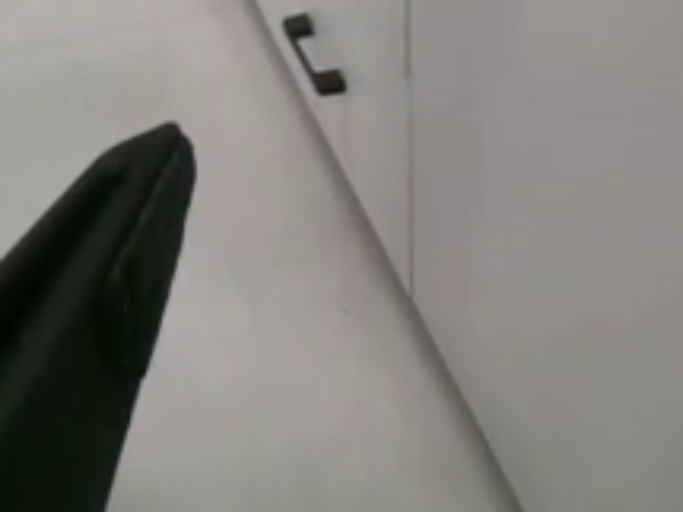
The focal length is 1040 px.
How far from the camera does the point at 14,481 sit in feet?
0.280

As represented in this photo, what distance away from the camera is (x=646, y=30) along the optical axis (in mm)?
348

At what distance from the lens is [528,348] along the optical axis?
22.65 inches

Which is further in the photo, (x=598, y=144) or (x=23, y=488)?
(x=598, y=144)

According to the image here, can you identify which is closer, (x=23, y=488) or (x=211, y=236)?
(x=23, y=488)

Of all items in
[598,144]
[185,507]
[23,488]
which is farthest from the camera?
[185,507]

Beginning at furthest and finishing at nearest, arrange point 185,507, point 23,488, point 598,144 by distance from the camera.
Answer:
point 185,507 > point 598,144 > point 23,488

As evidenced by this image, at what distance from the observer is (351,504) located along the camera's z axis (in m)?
0.762

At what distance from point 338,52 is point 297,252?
20.3 cm

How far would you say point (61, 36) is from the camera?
3.942 feet

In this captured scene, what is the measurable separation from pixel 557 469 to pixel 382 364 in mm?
269

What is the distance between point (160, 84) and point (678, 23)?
85.6 cm

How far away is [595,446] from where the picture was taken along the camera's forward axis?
0.518 metres

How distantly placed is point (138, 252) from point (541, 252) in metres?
0.428

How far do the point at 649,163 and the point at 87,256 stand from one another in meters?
0.307

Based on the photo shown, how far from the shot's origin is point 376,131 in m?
0.766

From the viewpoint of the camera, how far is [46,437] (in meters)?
0.090

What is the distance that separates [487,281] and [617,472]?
15.2 centimetres

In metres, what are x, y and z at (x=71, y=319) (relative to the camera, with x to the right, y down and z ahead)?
(-0.023, 0.005, 0.094)

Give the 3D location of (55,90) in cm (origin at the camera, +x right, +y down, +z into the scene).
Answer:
(-29.7, -17.5, 114.0)

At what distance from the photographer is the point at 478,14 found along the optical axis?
19.92 inches

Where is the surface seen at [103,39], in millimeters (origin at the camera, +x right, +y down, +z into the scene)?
(-260, -240, 1185)

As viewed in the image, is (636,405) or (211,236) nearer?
(636,405)
